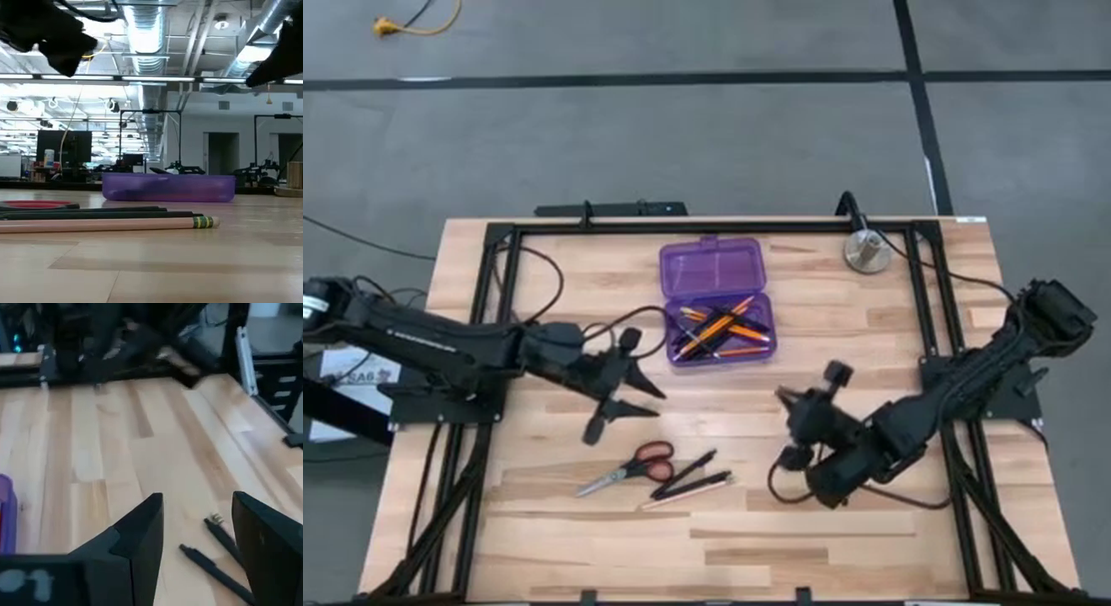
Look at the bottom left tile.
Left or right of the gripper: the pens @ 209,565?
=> The side of the gripper that the pens @ 209,565 is on is the right.
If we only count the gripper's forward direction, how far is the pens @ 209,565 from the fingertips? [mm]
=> The approach depth from the fingertips to the pens @ 209,565 is about 131 mm.
